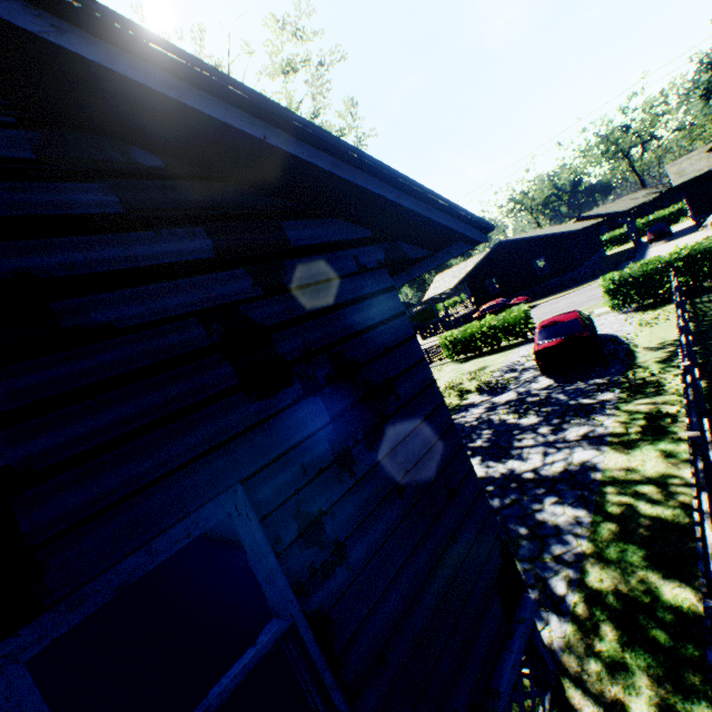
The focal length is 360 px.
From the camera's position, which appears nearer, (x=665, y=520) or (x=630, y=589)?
(x=630, y=589)

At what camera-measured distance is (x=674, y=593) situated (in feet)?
12.9

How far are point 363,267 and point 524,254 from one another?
37257mm

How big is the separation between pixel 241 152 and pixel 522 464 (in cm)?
786

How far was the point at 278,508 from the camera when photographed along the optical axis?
6.60 feet

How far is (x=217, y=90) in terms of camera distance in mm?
1776

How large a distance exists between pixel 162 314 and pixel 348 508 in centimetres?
163

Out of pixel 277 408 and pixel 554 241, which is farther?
pixel 554 241

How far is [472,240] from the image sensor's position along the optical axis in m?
3.65

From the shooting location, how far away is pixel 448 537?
293cm

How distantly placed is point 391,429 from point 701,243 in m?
18.0

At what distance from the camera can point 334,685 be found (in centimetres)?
195

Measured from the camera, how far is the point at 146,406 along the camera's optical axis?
1.70 m

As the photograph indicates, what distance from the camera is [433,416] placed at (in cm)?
323

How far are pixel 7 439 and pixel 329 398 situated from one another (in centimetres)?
160

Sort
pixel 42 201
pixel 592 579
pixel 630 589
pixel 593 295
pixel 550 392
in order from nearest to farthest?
pixel 42 201 < pixel 630 589 < pixel 592 579 < pixel 550 392 < pixel 593 295

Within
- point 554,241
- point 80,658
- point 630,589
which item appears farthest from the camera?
point 554,241

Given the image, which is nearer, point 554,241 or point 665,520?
point 665,520

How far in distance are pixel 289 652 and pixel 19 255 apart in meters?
4.69

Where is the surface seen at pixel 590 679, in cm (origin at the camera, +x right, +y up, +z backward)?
(231, -318, -351)

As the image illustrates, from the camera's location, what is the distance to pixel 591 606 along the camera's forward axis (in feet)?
13.7

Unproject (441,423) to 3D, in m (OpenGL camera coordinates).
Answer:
(0.78, -0.62, -3.28)

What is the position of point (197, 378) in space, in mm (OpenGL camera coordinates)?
(-845, -122, -1898)
